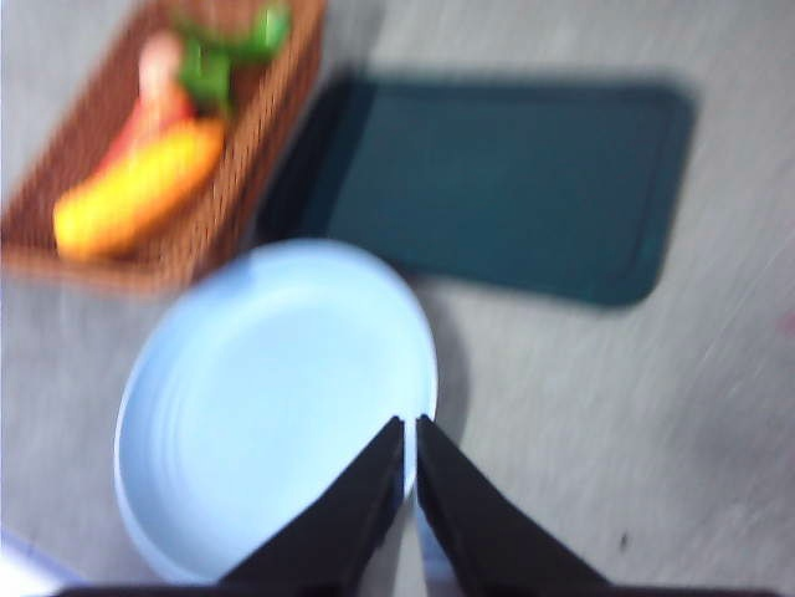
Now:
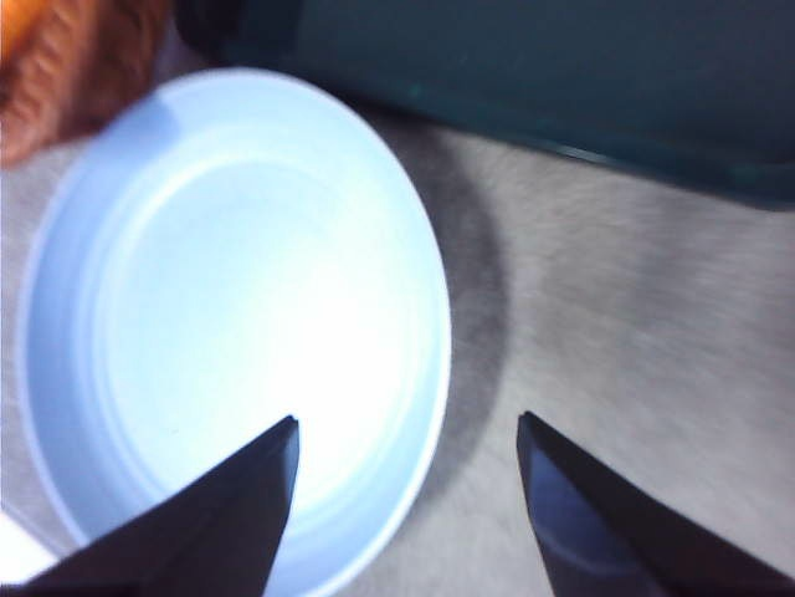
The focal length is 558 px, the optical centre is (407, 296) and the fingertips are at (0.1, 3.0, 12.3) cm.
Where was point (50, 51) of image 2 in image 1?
[198, 224]
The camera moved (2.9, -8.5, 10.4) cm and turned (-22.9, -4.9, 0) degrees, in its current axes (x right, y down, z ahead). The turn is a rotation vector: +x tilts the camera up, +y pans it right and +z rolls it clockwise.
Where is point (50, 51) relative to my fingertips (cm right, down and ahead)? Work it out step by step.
Match in image 1: (198, 224)
Lens distortion: small
Corrected for the turn = (198, 224) rotated by (22.9, 4.9, 0) degrees = (226, -23)
Parallax in x = 226 - 50 = 176 px
Pixels from centre = 226 - 407 = -181 px
Depth = (focal length × move right - pixels from centre × move ahead) / parallax = (558 × 2.9 - (-181) × 10.4) / 176 = (1618.2 - (-1882.4)) / 176 = 3500.6 / 176 = 19.9 cm
Right of the camera = (x - centre x) × depth / focal length = (50 - 407) × 19.9 / 558 = -12.7 cm
Down from the camera = (y - centre y) × depth / focal length = (51 - 296) × 19.9 / 558 = -8.7 cm
From the fingertips = (right, down, depth) - fingertips = (-12.7, -8.7, 19.9) - (0.1, 3.0, 12.3) = (-12.8, -11.7, 7.6) cm
Between the fingers? no
